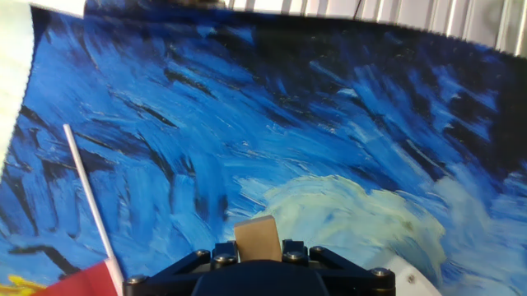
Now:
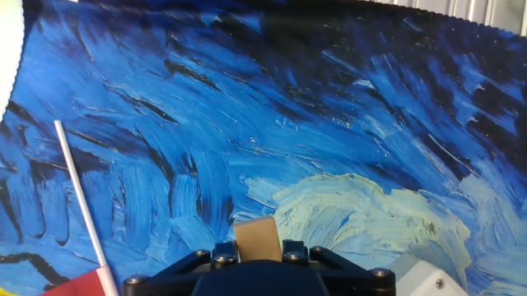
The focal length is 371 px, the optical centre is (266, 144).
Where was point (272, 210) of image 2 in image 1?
[263, 207]
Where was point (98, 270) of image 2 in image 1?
[106, 262]
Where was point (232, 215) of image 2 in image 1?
[226, 212]
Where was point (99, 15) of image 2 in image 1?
[103, 26]
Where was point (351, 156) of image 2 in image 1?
[335, 159]
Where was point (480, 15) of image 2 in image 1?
[458, 27]
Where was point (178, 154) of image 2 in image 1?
[177, 155]
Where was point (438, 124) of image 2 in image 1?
[416, 130]
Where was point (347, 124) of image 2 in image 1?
[332, 129]
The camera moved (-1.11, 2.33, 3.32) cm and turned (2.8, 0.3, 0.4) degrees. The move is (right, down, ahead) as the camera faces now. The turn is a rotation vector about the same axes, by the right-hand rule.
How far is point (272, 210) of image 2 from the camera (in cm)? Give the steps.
In image 1: (263, 207)
Lens distortion: small
With the camera's turn undone = (263, 207) rotated by (-2.8, -0.3, -0.4) degrees = (262, 226)
Shift in y = 226 - 210 = 16 px
Pixels from centre = 226 - 144 = 82 px
Depth = (focal length * move down - pixels from centre * move ahead) / shift = (371 * 2.33 - 82 * 3.32) / 16 = (864.43 - 272.24) / 16 = 592.19 / 16 = 37.0 cm
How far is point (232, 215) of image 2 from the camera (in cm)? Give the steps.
In image 1: (226, 212)
Lens distortion: small
With the camera's turn undone = (226, 212) rotated by (-2.8, -0.3, -0.4) degrees = (224, 231)
Shift in y = 231 - 215 = 16 px
Pixels from centre = 231 - 144 = 87 px
Depth = (focal length * move down - pixels from centre * move ahead) / shift = (371 * 2.33 - 87 * 3.32) / 16 = (864.43 - 288.84) / 16 = 575.59 / 16 = 36.0 cm
